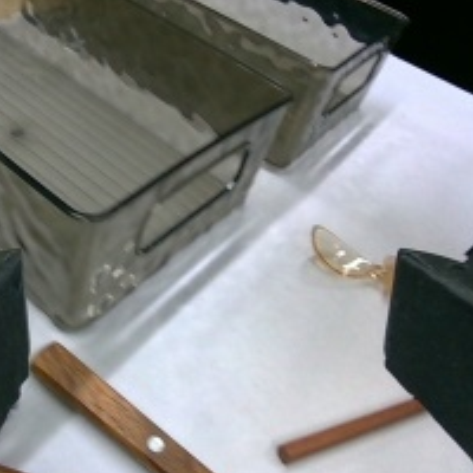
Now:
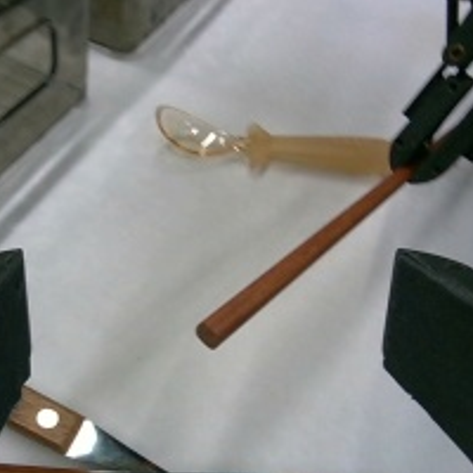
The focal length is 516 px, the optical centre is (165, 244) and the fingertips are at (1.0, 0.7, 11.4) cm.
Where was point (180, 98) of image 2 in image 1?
[325, 218]
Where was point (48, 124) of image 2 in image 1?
[214, 220]
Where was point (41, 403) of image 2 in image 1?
out of view
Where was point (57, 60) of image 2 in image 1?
[241, 173]
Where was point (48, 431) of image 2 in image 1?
out of view
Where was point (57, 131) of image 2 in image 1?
[219, 227]
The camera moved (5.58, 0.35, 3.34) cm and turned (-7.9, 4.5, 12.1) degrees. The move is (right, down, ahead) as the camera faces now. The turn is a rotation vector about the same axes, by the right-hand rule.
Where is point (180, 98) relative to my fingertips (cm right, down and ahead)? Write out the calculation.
Match in image 1: (325, 218)
Lens distortion: small
With the camera's turn undone = (325, 218) rotated by (7.9, -4.5, -12.1) degrees = (268, 118)
Disparity in x = 268 - 180 = 88 px
Pixels from centre = 268 - 165 = 103 px
Depth = (focal length × move right - pixels from centre × move ahead) / disparity = (516 × 5.58 - 103 × 3.34) / 88 = (2879.28 - 344.02) / 88 = 2535.26 / 88 = 28.8 cm
Right of the camera = (x - centre x) × depth / focal length = (180 - 165) × 28.8 / 516 = 0.8 cm
Down from the camera = (y - centre y) × depth / focal length = (98 - 244) × 28.8 / 516 = -8.1 cm
From the fingertips = (right, down, depth) - fingertips = (0.8, -8.1, 28.8) - (1.0, 0.7, 11.4) = (-0.2, -8.8, 17.4) cm
Between the fingers? no
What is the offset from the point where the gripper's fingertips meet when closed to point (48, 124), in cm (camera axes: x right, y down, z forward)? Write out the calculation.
Match in image 1: (214, 220)
Lens distortion: small
With the camera's turn undone = (214, 220) rotated by (7.9, -4.5, -12.1) degrees = (160, 143)
Disparity in x = 160 - 48 = 112 px
Pixels from centre = 160 - 165 = -5 px
Depth = (focal length × move right - pixels from centre × move ahead) / disparity = (516 × 5.58 - (-5) × 3.34) / 112 = (2879.28 - (-16.7)) / 112 = 2895.98 / 112 = 25.9 cm
Right of the camera = (x - centre x) × depth / focal length = (48 - 165) × 25.9 / 516 = -5.9 cm
Down from the camera = (y - centre y) × depth / focal length = (124 - 244) × 25.9 / 516 = -6.0 cm
From the fingertips = (right, down, depth) - fingertips = (-5.9, -6.0, 25.9) - (1.0, 0.7, 11.4) = (-6.9, -6.7, 14.5) cm
Between the fingers? no
